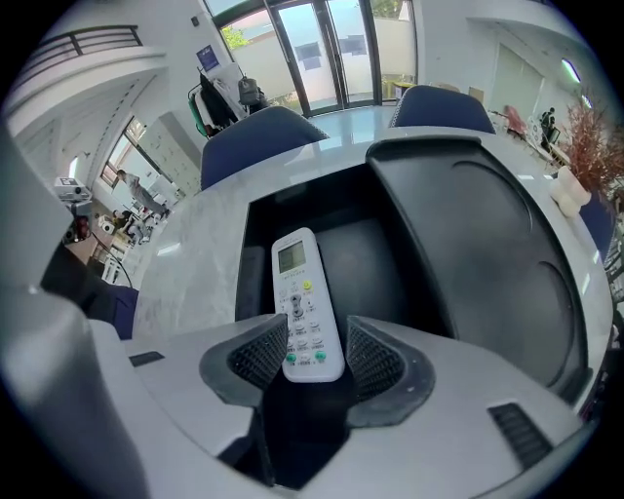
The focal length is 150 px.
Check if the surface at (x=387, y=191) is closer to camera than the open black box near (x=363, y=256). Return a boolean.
true
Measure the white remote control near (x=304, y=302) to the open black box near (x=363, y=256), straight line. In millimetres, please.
73mm
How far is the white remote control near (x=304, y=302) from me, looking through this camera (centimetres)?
11.6cm
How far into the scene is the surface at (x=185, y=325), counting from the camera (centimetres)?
16.0cm
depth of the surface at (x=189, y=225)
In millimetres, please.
278mm
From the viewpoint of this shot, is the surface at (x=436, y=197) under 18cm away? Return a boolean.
true
